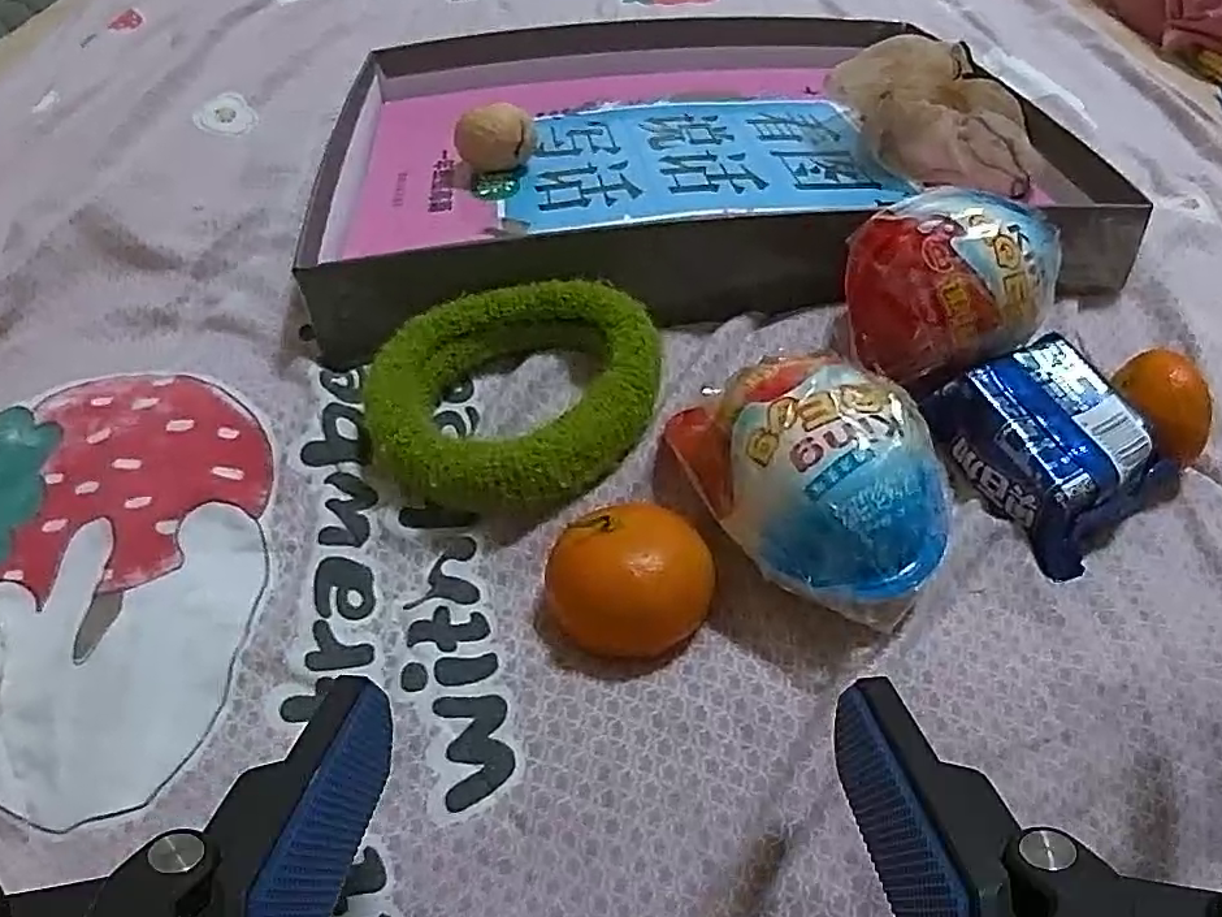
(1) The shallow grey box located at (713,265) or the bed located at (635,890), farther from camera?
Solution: The shallow grey box.
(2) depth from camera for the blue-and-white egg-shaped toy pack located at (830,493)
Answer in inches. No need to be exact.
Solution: 6 inches.
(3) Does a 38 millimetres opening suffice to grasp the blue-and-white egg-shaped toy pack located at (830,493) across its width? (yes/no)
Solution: No.
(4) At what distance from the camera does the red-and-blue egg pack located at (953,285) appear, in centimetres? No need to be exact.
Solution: 20 centimetres.
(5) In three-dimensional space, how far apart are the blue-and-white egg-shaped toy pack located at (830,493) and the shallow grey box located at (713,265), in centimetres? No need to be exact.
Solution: 10 centimetres.
